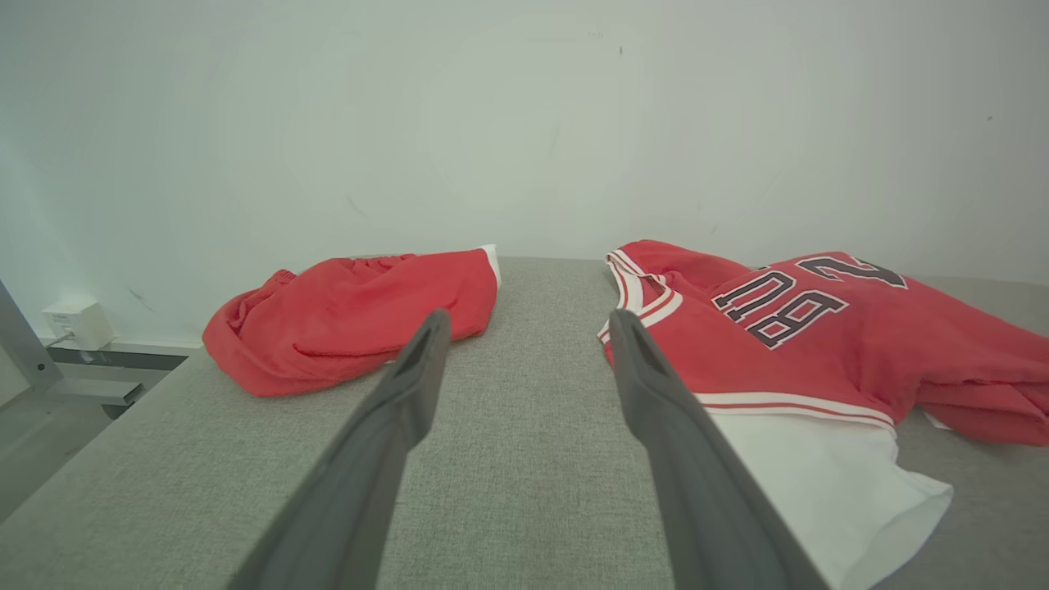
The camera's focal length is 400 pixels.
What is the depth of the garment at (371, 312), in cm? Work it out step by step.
Actual size ~ 22.6 cm
Opposite edges: (208, 350), (499, 284)
Size in the image = sqrt((499 - 208)**2 + (350 - 284)**2) = 298 px
Distance from the camera = focal length * actual size / size in the image = 400 * 22.6 / 298 = 30.3 cm
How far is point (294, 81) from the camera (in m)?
0.563
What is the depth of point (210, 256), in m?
0.690
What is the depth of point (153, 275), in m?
0.710
